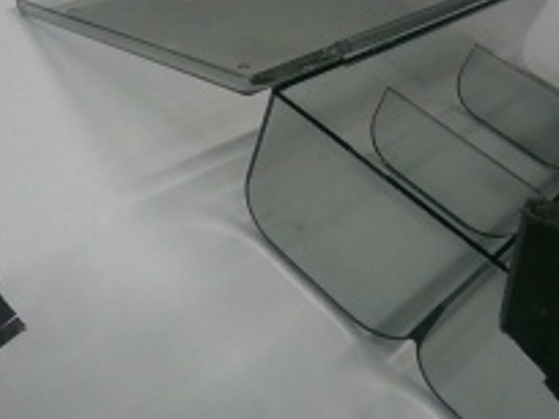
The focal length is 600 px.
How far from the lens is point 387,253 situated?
0.471 feet

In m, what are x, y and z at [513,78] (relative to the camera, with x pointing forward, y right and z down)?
(0.273, 0.100, -0.057)

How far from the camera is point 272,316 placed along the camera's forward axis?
15.7 cm

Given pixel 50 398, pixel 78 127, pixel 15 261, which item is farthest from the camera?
pixel 78 127

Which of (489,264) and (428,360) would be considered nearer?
(489,264)

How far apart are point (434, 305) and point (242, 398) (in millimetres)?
49

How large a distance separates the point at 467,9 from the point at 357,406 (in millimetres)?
139

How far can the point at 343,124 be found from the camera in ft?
0.635

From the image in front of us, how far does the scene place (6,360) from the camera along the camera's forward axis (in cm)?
12.7

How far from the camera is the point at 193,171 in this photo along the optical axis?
0.607 feet

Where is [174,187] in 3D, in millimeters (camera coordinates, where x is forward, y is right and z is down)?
(178, -32, -7)

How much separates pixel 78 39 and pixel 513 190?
16.6 centimetres

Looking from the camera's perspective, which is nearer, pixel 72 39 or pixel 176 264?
pixel 176 264

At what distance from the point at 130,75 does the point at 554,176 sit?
0.522 ft

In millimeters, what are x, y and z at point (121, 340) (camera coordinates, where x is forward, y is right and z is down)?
(139, -38, 32)

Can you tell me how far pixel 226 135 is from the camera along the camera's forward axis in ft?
0.659

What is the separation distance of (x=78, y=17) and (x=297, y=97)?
0.355 feet

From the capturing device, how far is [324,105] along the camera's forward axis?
0.173m

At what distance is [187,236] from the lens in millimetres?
167

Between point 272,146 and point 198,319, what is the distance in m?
0.047

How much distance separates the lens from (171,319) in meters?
0.147

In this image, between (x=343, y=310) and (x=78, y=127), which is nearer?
(x=343, y=310)

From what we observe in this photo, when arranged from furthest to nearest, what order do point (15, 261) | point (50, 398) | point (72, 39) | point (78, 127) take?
1. point (72, 39)
2. point (78, 127)
3. point (15, 261)
4. point (50, 398)
